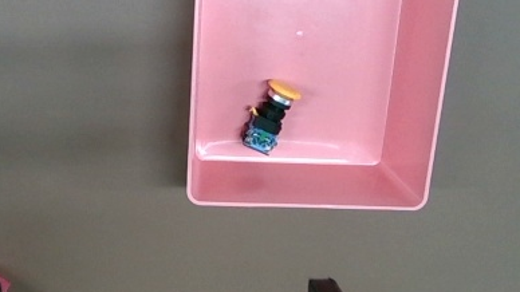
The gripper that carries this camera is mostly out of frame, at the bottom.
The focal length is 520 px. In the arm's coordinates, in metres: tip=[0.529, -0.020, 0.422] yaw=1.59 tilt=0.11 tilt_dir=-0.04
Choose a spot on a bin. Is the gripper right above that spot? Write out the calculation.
Bin: pixel (442, 42)
Where the gripper would land: (179, 66)
Offset right in the picture ≈ 0.254 m
Offset up in the picture ≈ 0.034 m
Picture right, in the arm's axes = (cos(yaw), sin(yaw)) = (cos(1.59), sin(1.59)) = (-0.019, 1.000)
Picture up, in the arm's axes = (-sin(yaw), cos(yaw)) = (-1.000, -0.019)
Move = offset right × picture right + offset up × picture up = 0.254 × (-0.019, 1.000) + 0.034 × (-1.000, -0.019) = (-0.039, 0.253) m
Target = tip + move = (0.529, -0.020) + (-0.039, 0.253) = (0.490, 0.233) m
Distance to move = √((-0.039)² + 0.253²) = 0.256 m
Lined up (within 0.02 m)? 0.256 ≥ 0.02, so no
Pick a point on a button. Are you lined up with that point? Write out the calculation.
Button: pixel (271, 115)
Where the gripper would land: (179, 66)
Offset right in the picture ≈ 0.101 m
Offset up in the picture ≈ -0.052 m
Picture right, in the arm's axes = (cos(yaw), sin(yaw)) = (cos(1.59), sin(1.59)) = (-0.019, 1.000)
Picture up, in the arm's axes = (-sin(yaw), cos(yaw)) = (-1.000, -0.019)
Move = offset right × picture right + offset up × picture up = 0.101 × (-0.019, 1.000) + (-0.052) × (-1.000, -0.019) = (0.050, 0.102) m
Target = tip + move = (0.529, -0.020) + (0.050, 0.102) = (0.579, 0.082) m
Distance to move = √(0.050² + 0.102²) = 0.114 m
Lined up (within 0.02 m)? 0.114 ≥ 0.02, so no
